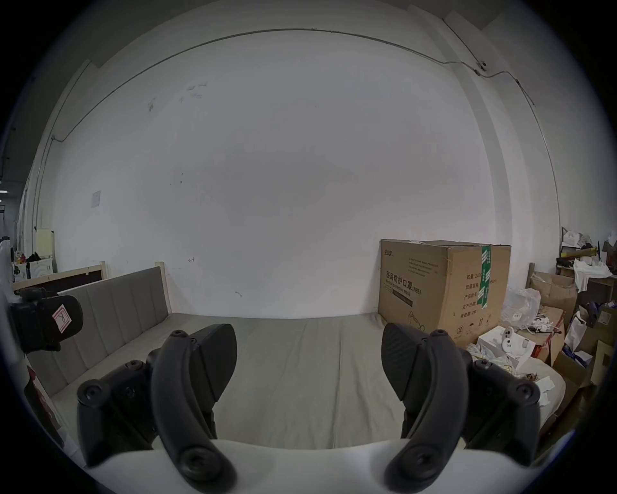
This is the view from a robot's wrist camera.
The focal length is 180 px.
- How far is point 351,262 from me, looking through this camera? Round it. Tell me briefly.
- The estimated depth of point 351,262 from the camera is 111 centimetres.
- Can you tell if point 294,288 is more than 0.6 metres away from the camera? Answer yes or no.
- Yes
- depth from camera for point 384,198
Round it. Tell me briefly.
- From where the picture was taken, point 384,198 is about 109 centimetres away.
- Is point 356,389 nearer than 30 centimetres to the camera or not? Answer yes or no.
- No
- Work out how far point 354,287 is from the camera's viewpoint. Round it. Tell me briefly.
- The range from the camera to point 354,287 is 113 centimetres.
